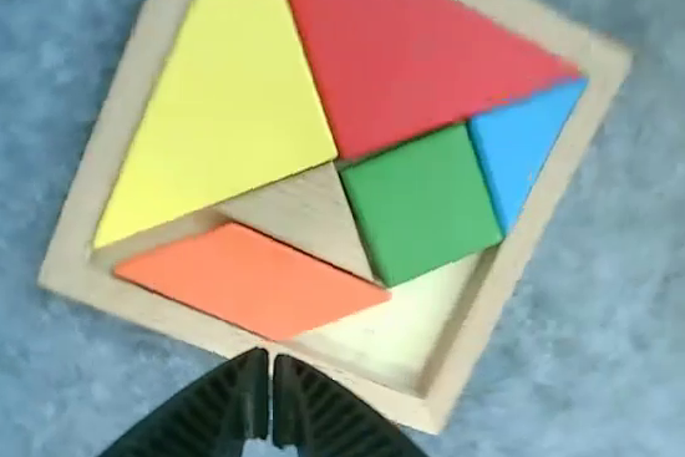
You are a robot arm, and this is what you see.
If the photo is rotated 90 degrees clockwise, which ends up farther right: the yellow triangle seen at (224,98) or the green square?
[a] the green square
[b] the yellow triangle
[b]

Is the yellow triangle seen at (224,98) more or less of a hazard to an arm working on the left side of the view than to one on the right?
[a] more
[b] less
[a]

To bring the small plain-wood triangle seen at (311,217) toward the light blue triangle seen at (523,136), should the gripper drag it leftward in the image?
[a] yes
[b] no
[b]

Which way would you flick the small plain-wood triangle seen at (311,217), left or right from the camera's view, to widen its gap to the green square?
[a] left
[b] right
[a]

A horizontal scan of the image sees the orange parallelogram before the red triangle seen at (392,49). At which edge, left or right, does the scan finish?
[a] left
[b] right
[b]

